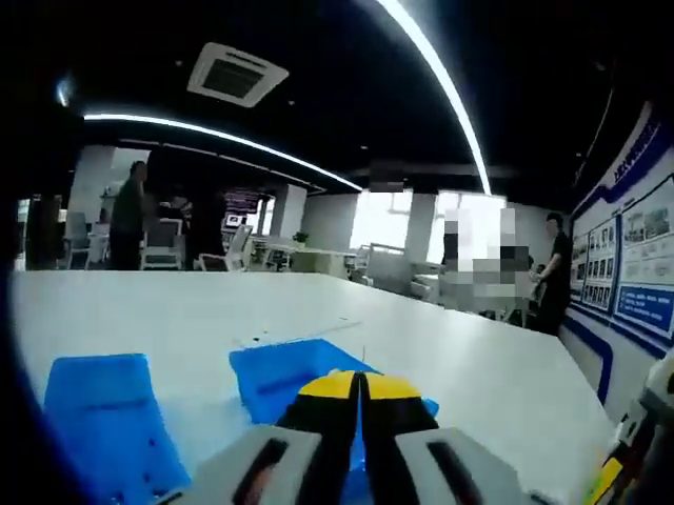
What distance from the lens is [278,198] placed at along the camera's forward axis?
493.6cm

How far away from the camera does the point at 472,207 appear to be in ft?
12.85

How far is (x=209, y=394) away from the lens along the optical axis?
0.17 metres

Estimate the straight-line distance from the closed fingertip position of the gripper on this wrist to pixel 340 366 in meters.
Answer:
0.12

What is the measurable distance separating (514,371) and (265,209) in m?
5.24

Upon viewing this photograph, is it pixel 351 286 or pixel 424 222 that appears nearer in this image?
pixel 351 286

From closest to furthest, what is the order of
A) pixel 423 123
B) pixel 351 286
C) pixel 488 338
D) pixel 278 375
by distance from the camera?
1. pixel 278 375
2. pixel 488 338
3. pixel 351 286
4. pixel 423 123

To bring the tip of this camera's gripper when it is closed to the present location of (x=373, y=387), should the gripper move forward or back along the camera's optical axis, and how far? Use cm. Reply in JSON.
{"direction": "back", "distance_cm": 3.2}

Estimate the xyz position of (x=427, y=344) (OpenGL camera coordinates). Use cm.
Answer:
(15.7, -14.8, -43.0)

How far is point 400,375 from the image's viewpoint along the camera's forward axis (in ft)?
0.98

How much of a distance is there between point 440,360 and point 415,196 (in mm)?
4810

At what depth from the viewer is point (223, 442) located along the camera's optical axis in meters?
0.12

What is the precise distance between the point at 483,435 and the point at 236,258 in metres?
2.31

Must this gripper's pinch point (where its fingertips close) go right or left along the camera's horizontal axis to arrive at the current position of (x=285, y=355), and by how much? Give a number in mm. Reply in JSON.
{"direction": "left", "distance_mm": 71}

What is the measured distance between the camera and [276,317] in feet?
1.47

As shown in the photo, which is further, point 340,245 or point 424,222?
point 340,245

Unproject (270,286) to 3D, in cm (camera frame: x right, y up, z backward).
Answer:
(-27.2, -4.3, -70.4)

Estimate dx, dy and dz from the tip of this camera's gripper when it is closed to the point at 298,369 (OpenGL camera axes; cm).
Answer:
(-6.0, -6.2, -11.3)

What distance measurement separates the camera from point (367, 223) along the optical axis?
16.256 ft

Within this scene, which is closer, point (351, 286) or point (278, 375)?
point (278, 375)

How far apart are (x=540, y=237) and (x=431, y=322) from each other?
4.33 meters

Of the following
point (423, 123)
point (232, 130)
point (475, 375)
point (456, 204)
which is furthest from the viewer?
point (456, 204)

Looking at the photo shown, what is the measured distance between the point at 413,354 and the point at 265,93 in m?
2.62

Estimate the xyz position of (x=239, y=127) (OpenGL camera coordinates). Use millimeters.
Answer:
(-1701, 2208, -2499)

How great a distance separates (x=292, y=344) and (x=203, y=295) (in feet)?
1.27

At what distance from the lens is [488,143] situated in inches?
92.13

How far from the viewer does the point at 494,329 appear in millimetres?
581
